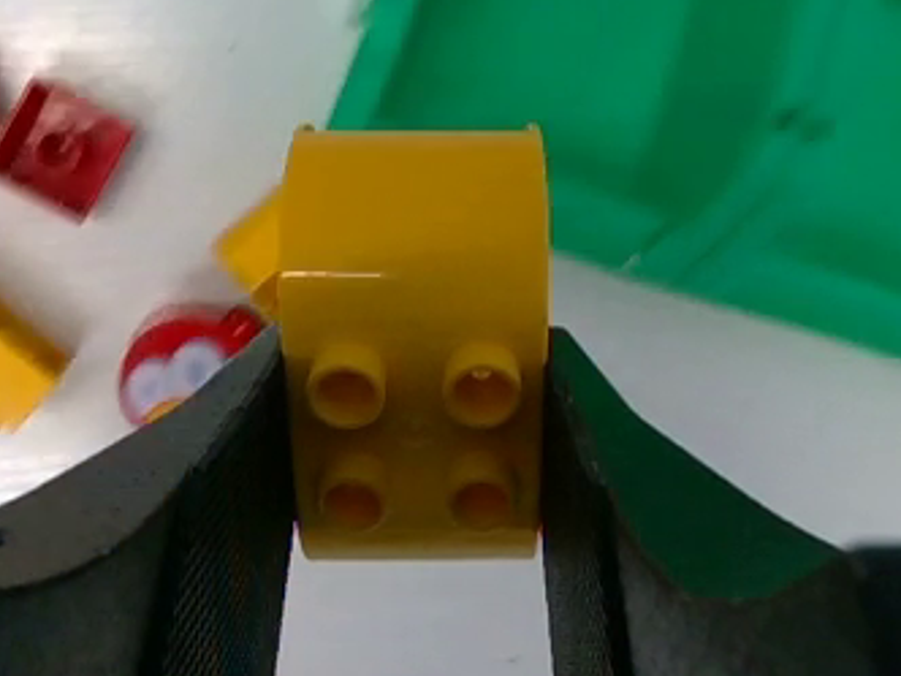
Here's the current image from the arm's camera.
Query: How wide is the yellow brick seen at (416, 267) from the gripper's point of view?
A. 32 millimetres
B. 15 millimetres
Result: A
Query: What's your best estimate of how long the yellow brick seen at (416, 267) is?
A. 102 millimetres
B. 29 millimetres
C. 16 millimetres
D. 54 millimetres
Result: D
